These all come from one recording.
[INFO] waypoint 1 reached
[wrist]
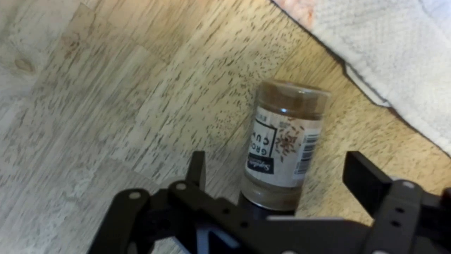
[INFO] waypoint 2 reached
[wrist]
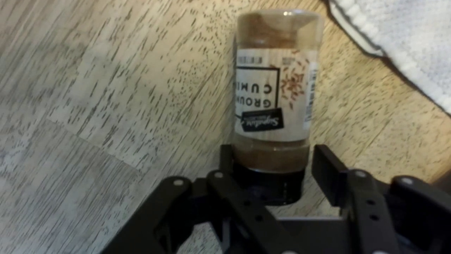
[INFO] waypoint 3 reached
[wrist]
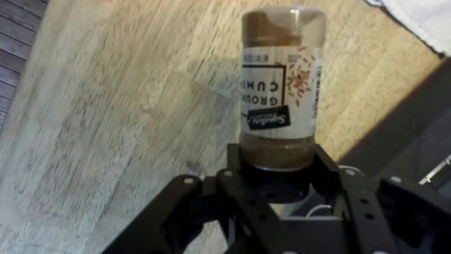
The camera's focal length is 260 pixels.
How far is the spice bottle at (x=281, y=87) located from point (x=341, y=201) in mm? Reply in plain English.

Estimated: 59 mm.

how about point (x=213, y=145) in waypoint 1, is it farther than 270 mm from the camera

Nope.

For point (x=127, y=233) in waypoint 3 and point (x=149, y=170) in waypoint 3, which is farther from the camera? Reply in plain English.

That would be point (x=149, y=170) in waypoint 3.

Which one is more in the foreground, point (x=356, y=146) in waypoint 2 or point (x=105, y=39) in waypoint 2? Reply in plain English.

Point (x=105, y=39) in waypoint 2, by the look of it.

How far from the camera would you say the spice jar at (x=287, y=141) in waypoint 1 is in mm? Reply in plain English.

It's about 166 mm away.

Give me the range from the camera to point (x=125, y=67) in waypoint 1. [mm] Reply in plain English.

Estimated at 178 mm.

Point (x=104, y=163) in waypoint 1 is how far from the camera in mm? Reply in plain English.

About 199 mm.

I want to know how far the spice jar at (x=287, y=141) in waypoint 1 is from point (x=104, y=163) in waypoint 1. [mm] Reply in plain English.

Approximately 139 mm.

